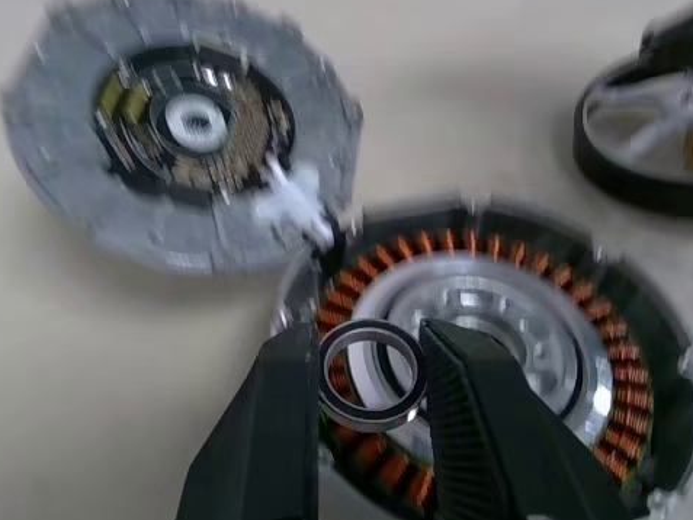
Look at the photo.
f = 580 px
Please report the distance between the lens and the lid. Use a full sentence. Relative to the camera, the lid sits at a depth of 5.8 inches.
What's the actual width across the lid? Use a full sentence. The lid has a width of 3.4 inches.
